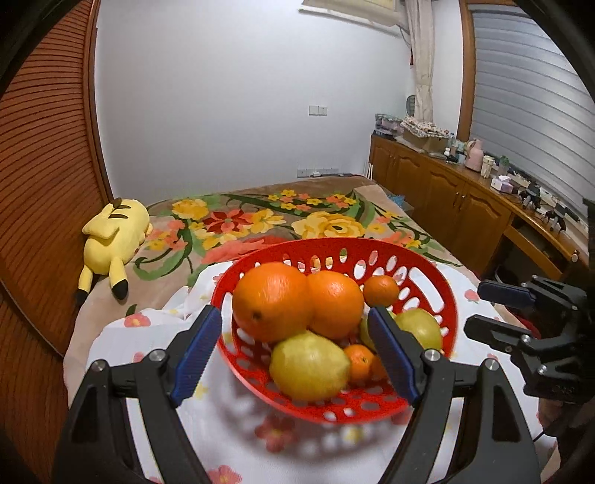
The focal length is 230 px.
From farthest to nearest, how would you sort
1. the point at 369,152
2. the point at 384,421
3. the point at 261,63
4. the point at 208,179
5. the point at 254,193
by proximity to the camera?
the point at 369,152 > the point at 208,179 > the point at 261,63 > the point at 254,193 > the point at 384,421

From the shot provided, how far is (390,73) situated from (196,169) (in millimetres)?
2084

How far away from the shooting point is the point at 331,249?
0.311 meters

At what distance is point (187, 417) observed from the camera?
0.179 m

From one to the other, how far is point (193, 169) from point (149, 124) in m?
0.593

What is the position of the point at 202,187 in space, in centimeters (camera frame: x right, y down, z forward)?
(-84.1, -53.7, 189.8)

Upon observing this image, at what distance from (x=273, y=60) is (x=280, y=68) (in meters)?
0.092

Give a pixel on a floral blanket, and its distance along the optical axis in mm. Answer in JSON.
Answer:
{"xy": [260, 219], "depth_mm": 1057}

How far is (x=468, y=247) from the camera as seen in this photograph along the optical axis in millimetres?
1199

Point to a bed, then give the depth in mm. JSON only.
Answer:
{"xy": [112, 327], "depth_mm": 255}

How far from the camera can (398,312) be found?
26.2 cm

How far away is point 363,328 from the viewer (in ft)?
0.801

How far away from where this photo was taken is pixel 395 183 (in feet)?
6.106

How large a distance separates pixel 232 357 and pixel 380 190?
1.421 meters

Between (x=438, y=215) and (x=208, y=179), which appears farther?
(x=208, y=179)

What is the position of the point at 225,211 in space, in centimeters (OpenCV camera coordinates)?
(-35.5, -18.1, 111.2)

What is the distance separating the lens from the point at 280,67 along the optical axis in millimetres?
1450

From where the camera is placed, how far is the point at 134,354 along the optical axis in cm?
22.8
